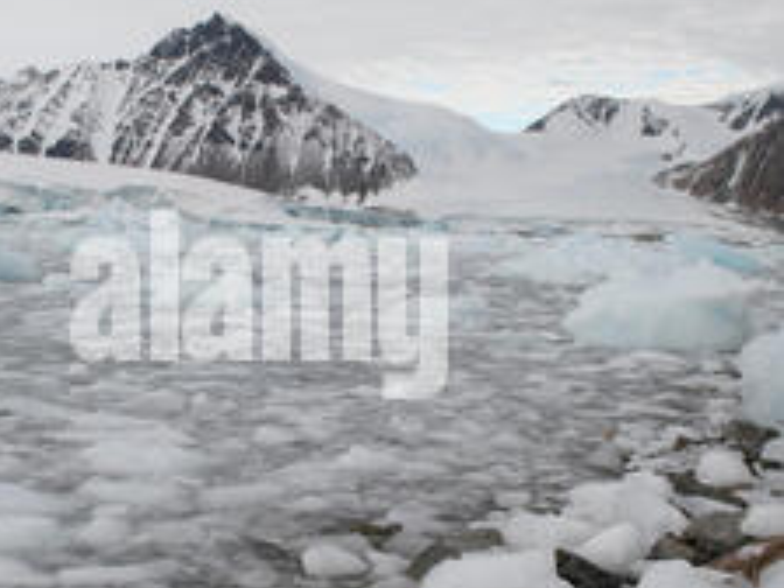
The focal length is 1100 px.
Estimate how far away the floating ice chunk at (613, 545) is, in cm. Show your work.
Edges: (578, 549), (647, 549)
Real size ≈ 18.8 cm
Size in the image = 647 - 578 = 69 px
Distance = focal length · real size / size in the image = 1100 · 18.8 / 69 = 299.7 cm
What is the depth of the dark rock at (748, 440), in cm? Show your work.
Edges: (721, 435), (783, 455)
Real size ≈ 27.7 cm
Size in the image = √((783 - 721)² + (455 - 435)²) = 65 px
Distance = focal length · real size / size in the image = 1100 · 27.7 / 65 = 468.8 cm
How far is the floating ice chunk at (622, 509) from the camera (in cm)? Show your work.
Edges: (570, 494), (684, 520)
Real size ≈ 36.6 cm
Size in the image = √((684 - 570)² + (520 - 494)²) = 117 px
Distance = focal length · real size / size in the image = 1100 · 36.6 / 117 = 344.1 cm
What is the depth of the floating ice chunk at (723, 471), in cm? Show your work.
Edges: (694, 471), (751, 471)
Real size ≈ 20.3 cm
Size in the image = 751 - 694 = 57 px
Distance = focal length · real size / size in the image = 1100 · 20.3 / 57 = 391.8 cm
